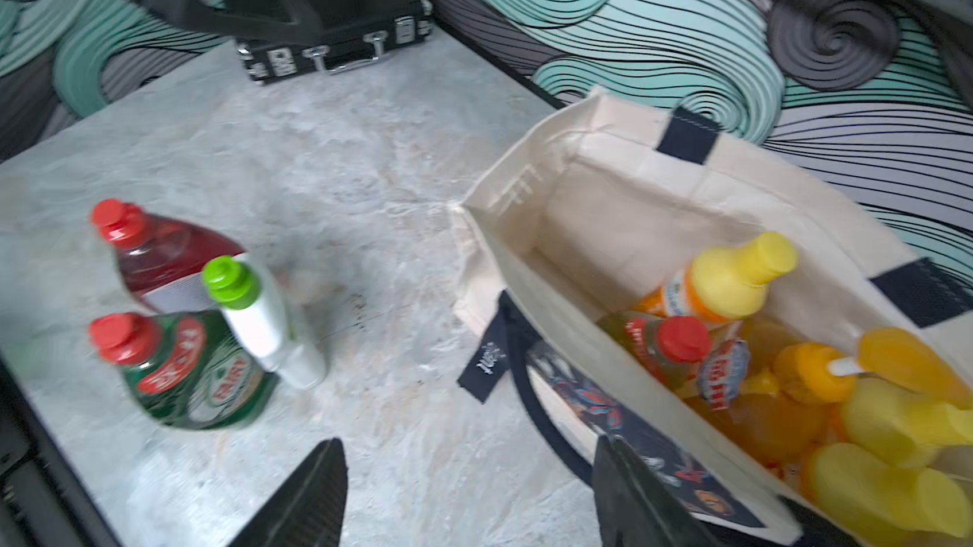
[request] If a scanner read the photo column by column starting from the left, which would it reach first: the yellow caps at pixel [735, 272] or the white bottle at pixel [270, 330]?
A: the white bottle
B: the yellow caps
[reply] A
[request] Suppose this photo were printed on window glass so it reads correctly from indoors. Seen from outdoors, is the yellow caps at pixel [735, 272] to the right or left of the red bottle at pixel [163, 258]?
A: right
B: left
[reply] B
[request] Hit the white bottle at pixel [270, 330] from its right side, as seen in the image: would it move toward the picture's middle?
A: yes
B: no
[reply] B
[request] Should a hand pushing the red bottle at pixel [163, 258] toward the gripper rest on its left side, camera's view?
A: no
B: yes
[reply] B
